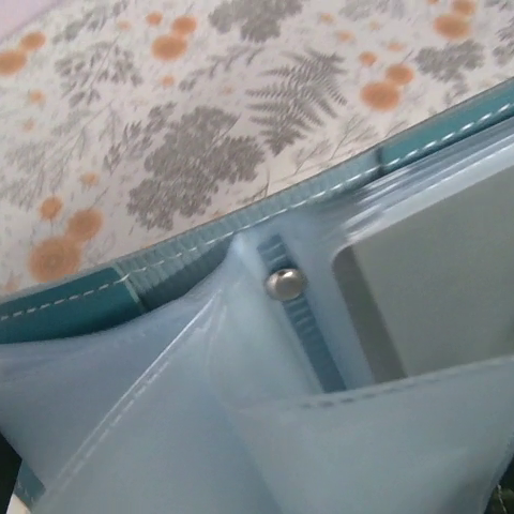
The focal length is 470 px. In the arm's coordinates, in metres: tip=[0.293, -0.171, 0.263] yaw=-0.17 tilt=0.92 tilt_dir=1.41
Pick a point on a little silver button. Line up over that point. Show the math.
Little silver button: pixel (285, 284)
Spot straight below the gripper: (237, 423)
Gap right in the image ≈ 0.007 m
Gap up in the image ≈ 0.015 m
Image right, in the arm's axes = (cos(yaw), sin(yaw)) = (cos(-0.17), sin(-0.17)) = (0.986, -0.169)
Image up, in the arm's axes = (-sin(yaw), cos(yaw)) = (0.169, 0.986)
Move = gap right × image right + gap up × image up = 0.007 × (0.986, -0.169) + 0.015 × (0.169, 0.986) = (0.009, 0.014) m
New position = tip + move = (0.293, -0.171) + (0.009, 0.014) = (0.302, -0.157) m
Distance to move = √(0.009² + 0.014²) = 0.017 m
Lined up already (within 0.02 m)? 0.017 < 0.02, so yes
